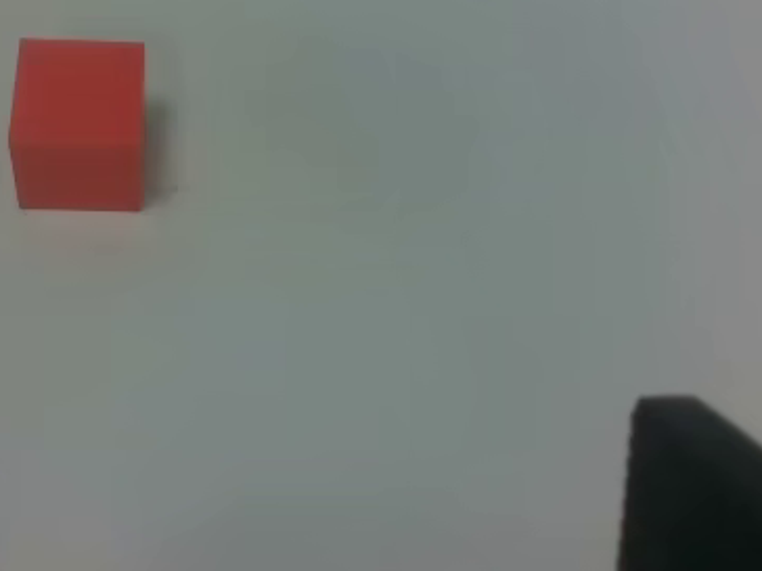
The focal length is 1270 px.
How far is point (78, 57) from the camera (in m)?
0.403
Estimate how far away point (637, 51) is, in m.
0.474
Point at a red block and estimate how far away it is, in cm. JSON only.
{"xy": [74, 136], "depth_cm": 38.4}
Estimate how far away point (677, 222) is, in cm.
42.7
